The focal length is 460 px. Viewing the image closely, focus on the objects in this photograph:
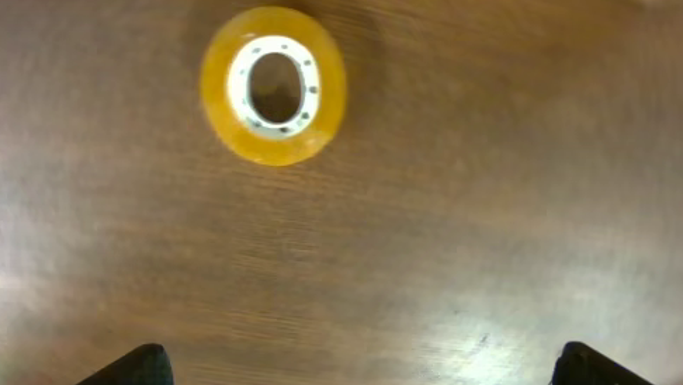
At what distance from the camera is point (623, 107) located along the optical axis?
7.69 inches

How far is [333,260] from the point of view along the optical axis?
0.21 m

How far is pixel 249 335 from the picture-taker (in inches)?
8.46

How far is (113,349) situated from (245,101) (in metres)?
0.13

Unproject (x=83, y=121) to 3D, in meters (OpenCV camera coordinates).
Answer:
(-0.103, -0.028, 0.189)

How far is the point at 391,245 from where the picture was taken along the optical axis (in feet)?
0.68

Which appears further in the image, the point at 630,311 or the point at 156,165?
the point at 630,311

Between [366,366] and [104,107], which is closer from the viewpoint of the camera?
[104,107]

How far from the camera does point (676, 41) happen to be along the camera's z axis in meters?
0.19

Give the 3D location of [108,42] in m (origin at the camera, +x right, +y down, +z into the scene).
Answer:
(-0.090, -0.058, 0.182)

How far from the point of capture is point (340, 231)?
20.4 centimetres

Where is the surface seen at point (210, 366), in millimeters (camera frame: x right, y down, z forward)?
(-62, 83, 218)

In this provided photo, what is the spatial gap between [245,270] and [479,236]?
108 millimetres

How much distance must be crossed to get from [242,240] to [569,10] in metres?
0.17

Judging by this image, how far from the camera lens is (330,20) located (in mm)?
183

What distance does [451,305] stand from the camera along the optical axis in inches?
8.49

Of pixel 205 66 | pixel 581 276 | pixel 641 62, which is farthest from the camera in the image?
pixel 581 276

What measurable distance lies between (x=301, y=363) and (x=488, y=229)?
110 millimetres

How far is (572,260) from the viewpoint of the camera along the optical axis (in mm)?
212

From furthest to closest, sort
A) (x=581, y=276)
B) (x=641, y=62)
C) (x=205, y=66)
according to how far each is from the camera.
1. (x=581, y=276)
2. (x=641, y=62)
3. (x=205, y=66)

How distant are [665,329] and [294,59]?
0.747 feet

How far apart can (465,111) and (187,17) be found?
0.12 meters

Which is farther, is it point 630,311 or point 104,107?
point 630,311
